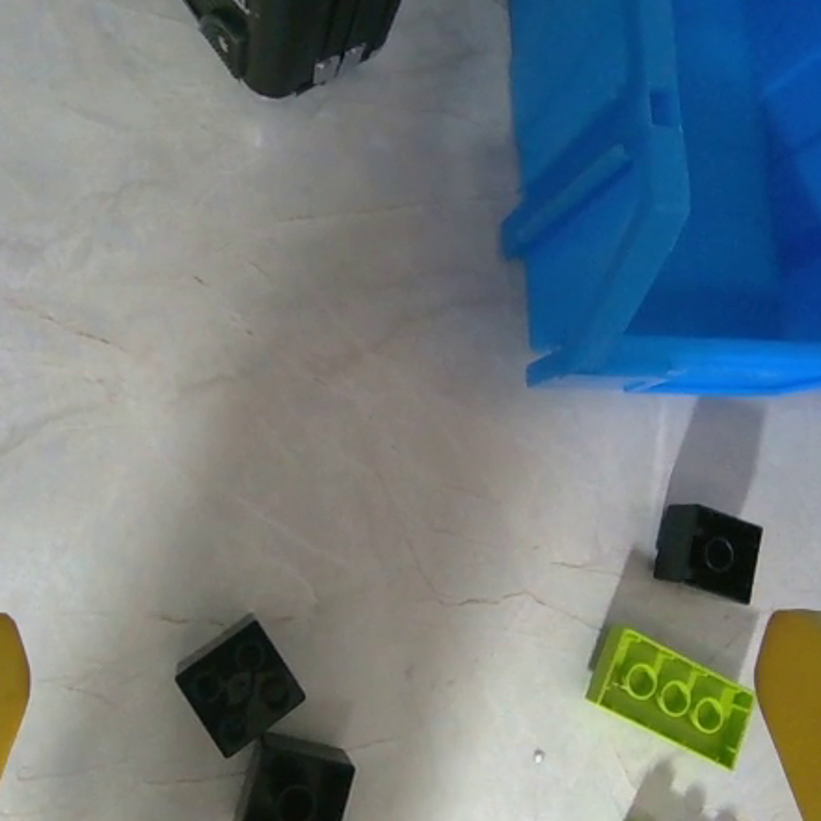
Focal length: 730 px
what's the camera-frame offset from the tiny black cube brick at (239, 686) to the small black cube at (296, 782) (left/right, up/down, forward/back)?
a: right by 0.8 in, then down by 1.1 in, then back by 0.2 in b: right by 0.8 in, then up by 1.1 in, then back by 0.2 in
a
Which horizontal direction in the frame should the gripper slide to line up with the green brick at (645, 682)?
a: right b: left
a
gripper goes 3 in forward, fingertips past the green brick at (645, 682)?
a: Yes b: No
b
